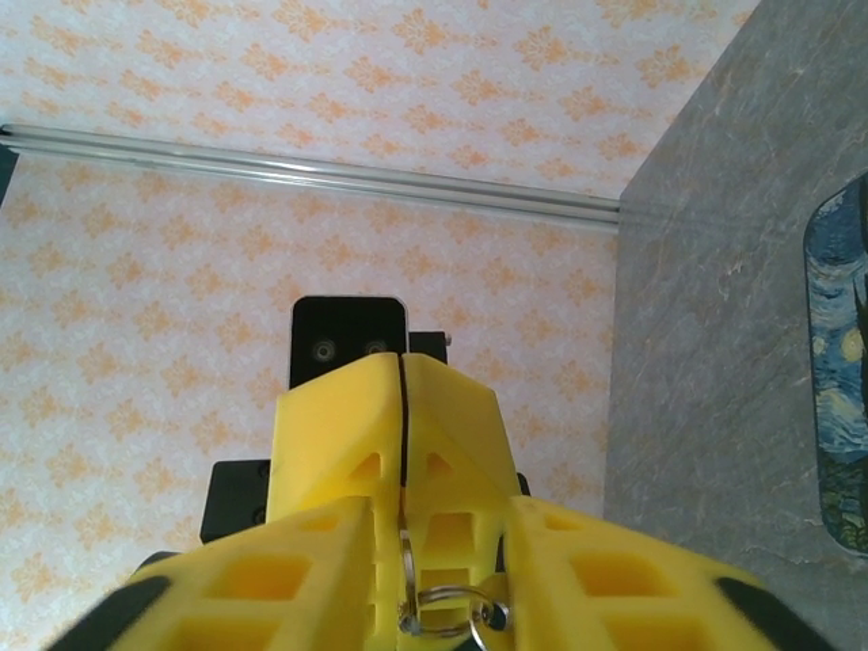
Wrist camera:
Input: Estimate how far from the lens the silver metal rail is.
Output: 80.4cm
